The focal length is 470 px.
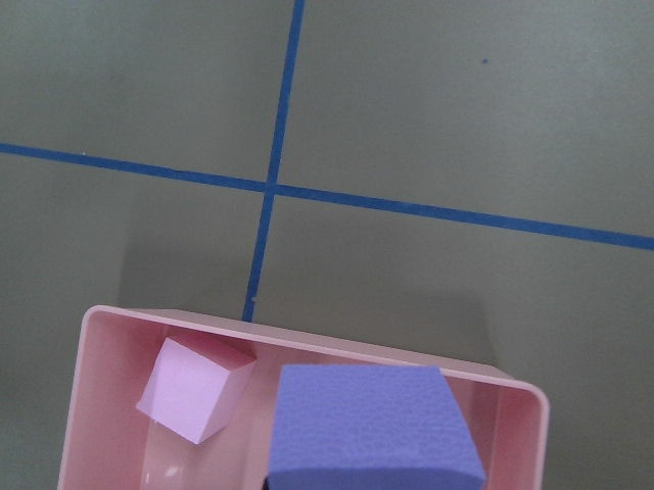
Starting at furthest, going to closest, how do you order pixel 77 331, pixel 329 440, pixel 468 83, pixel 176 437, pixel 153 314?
pixel 77 331 → pixel 176 437 → pixel 468 83 → pixel 153 314 → pixel 329 440

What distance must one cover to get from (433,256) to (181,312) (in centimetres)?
22.4

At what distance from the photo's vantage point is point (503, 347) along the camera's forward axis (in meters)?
0.386

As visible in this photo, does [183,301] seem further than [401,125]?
Yes

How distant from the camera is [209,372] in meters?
0.372

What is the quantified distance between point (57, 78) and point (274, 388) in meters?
0.390

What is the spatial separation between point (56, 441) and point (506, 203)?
1.576 feet

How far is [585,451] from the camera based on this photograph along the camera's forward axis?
0.369 meters

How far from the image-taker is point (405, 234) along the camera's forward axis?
0.409 meters

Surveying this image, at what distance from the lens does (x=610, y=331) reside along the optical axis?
0.371 meters

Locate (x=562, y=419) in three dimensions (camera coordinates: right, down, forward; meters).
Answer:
(0.187, 0.140, 0.373)

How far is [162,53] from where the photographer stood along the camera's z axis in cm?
46.9

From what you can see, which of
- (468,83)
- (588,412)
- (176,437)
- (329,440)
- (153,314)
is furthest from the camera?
(176,437)

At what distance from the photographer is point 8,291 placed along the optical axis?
19.10 inches

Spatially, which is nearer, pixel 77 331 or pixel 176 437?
pixel 176 437

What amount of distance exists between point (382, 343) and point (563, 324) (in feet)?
0.480

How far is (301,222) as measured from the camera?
42.9 cm

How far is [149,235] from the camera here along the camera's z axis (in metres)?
0.459

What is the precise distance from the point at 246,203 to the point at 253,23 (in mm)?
174

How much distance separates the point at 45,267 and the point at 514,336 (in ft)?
1.485

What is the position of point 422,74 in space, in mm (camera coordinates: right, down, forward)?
(84, -149, 415)

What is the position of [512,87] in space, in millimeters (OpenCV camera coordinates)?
(157, -132, 399)

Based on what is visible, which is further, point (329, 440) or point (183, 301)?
point (183, 301)
